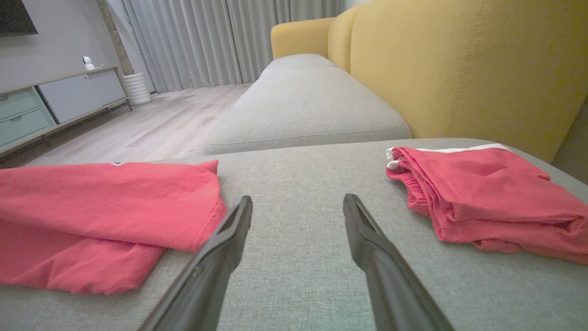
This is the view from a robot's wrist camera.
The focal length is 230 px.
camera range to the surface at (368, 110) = 61.1 centimeters
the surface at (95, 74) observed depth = 216.0 centimeters
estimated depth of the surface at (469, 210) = 17.0 centimeters
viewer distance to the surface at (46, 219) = 19.9 centimeters
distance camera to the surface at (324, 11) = 302.2 centimeters
